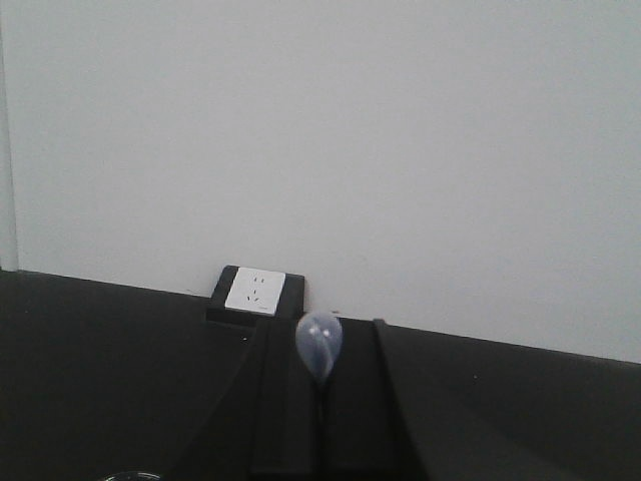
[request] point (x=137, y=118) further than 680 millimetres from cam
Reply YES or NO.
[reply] YES
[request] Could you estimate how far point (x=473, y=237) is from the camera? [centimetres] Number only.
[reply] 80.3
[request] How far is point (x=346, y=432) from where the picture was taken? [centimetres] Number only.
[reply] 8.4
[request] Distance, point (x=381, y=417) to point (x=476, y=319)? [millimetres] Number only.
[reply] 799
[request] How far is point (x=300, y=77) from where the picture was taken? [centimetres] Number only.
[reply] 79.1
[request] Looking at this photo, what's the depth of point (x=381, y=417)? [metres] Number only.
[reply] 0.088
